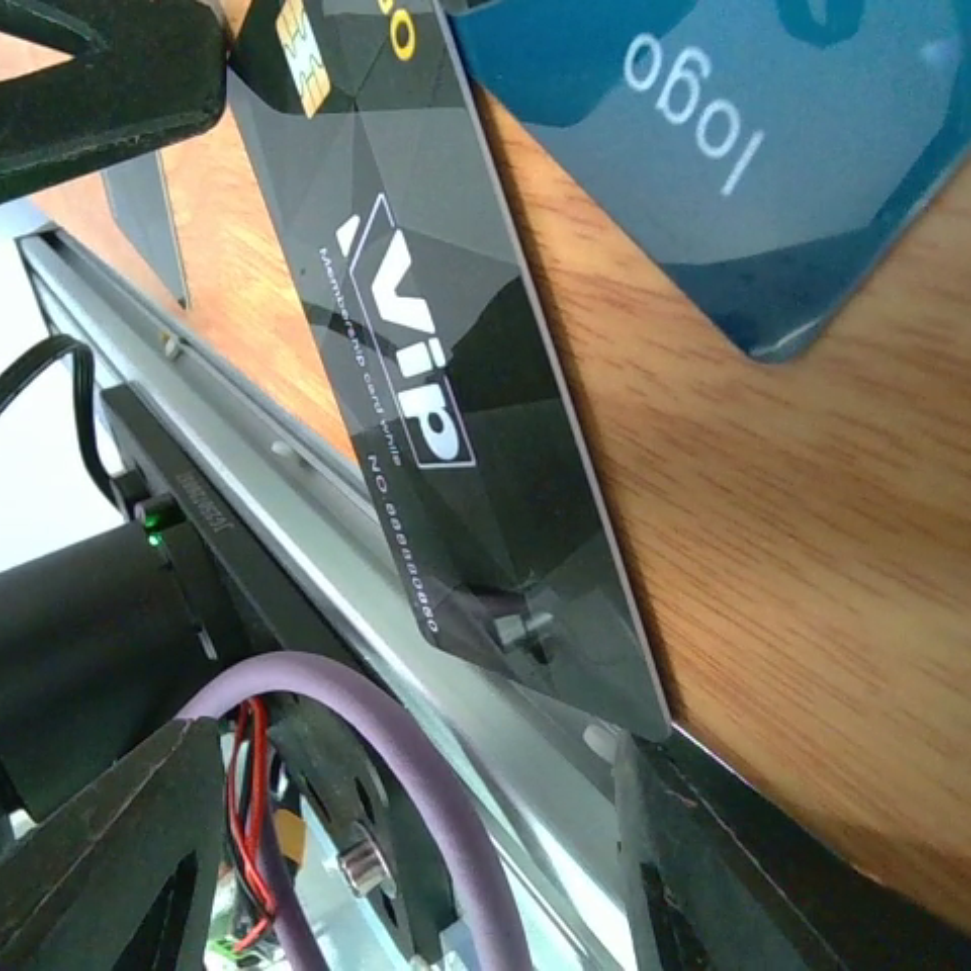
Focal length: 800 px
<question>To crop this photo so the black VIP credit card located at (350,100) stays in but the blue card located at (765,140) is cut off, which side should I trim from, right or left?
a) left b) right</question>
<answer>b)</answer>
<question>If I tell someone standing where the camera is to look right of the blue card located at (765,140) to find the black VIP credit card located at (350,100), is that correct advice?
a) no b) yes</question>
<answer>a)</answer>
